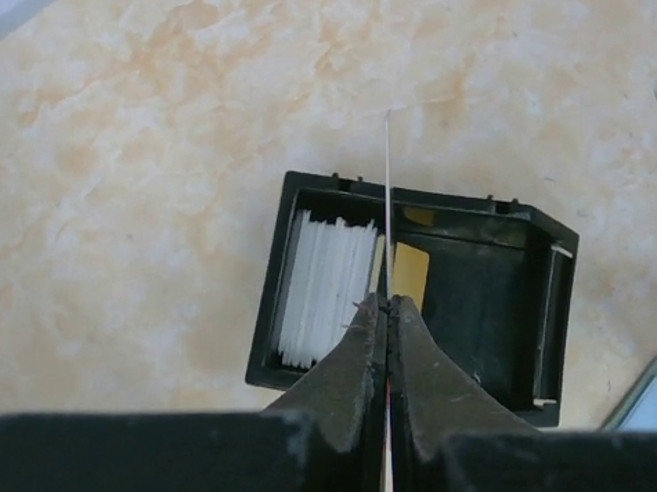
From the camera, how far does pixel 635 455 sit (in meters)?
0.031

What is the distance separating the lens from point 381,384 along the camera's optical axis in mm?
93

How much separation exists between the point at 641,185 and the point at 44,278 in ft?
1.365

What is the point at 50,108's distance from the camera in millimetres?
455

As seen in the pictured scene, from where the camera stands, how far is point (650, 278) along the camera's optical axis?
14.89 inches

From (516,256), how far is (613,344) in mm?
85

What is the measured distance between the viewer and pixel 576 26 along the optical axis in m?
0.413

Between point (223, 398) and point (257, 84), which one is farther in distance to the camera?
point (257, 84)

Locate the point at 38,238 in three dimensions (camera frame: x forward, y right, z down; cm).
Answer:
(43.9, -20.2, -0.6)

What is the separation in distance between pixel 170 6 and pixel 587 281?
362 mm

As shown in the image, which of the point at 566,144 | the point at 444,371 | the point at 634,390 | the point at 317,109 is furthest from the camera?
the point at 317,109

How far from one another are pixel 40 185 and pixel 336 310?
0.245 m

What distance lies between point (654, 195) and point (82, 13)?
0.438 m

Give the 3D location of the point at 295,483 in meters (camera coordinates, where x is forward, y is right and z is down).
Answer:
(0.033, -0.002, 0.013)

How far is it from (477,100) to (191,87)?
20.7 cm

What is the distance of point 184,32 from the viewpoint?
17.78 inches

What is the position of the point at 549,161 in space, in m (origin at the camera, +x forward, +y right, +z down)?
(0.400, 0.154, -0.059)

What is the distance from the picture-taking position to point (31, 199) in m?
0.445

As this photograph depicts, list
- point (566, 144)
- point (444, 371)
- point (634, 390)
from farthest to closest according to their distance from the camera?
point (566, 144) > point (634, 390) > point (444, 371)

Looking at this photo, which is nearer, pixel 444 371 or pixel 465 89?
pixel 444 371

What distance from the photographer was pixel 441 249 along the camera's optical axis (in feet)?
1.301

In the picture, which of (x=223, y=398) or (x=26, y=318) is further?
(x=26, y=318)

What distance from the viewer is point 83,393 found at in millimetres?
416
